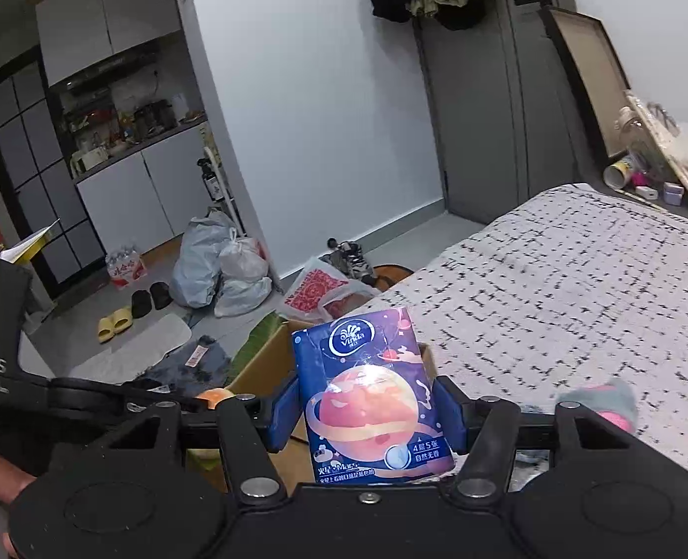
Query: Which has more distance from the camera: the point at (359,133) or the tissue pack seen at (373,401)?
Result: point at (359,133)
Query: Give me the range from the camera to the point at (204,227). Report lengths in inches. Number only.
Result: 59.2
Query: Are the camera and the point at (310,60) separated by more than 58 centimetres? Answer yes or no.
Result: yes
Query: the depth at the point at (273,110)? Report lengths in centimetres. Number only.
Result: 122.5
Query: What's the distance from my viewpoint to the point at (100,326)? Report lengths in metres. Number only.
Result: 1.584
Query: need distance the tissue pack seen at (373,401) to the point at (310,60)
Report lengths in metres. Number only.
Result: 1.397
